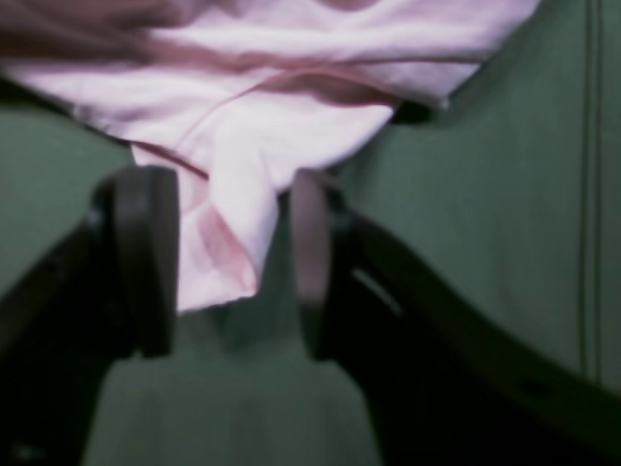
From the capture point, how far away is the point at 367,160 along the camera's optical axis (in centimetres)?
24.4

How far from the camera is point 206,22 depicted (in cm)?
21.9

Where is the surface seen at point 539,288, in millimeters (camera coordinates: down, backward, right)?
(28, -253, 114)

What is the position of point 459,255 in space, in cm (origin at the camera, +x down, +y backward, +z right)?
(1.2, -24.7, 7.4)

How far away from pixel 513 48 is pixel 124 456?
0.29 metres

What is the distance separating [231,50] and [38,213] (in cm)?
12.6

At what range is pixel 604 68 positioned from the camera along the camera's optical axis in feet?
0.92

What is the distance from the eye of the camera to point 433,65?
0.23 metres

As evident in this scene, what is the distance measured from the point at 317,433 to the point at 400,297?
0.17 m

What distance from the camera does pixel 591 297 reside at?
0.26 meters

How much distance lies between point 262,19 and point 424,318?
0.20 meters

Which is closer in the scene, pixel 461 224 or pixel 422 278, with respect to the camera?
pixel 422 278

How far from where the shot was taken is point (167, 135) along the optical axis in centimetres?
21.8

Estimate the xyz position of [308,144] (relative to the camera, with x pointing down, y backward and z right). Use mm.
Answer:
(-41, -210, -2)

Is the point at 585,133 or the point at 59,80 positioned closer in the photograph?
the point at 59,80

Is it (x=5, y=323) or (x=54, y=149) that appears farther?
(x=54, y=149)

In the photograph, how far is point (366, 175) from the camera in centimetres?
24.2

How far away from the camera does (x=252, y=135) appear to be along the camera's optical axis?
0.20 meters

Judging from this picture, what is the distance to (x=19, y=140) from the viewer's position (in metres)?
0.21

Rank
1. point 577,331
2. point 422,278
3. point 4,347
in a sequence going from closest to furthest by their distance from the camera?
point 4,347 < point 422,278 < point 577,331

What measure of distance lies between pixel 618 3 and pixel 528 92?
0.08 metres

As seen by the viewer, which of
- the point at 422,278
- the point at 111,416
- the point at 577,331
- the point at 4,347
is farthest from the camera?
the point at 577,331

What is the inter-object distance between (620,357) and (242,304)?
0.19 metres
